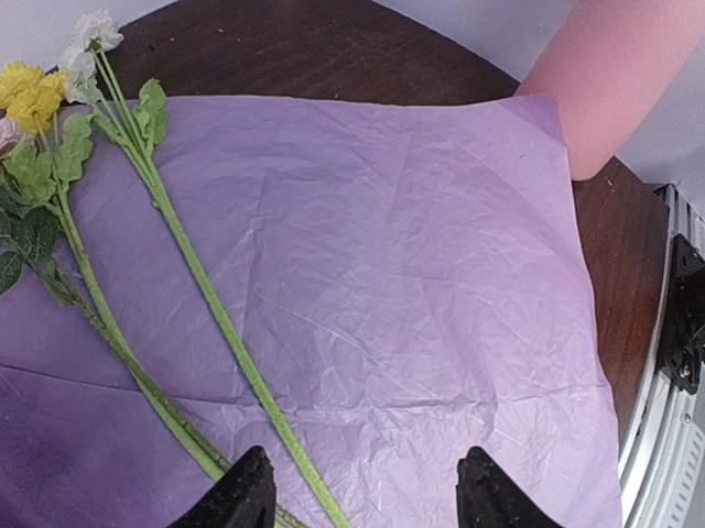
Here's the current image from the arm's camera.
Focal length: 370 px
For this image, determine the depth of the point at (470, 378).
22.6 centimeters

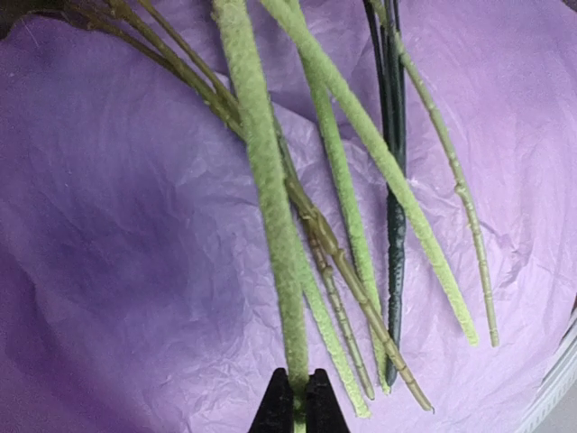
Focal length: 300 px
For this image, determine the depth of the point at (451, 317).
16.5 centimeters

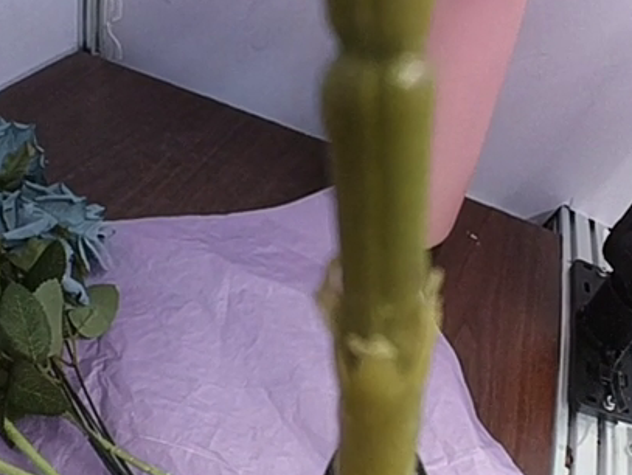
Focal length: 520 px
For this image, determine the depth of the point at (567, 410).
38.4 centimeters

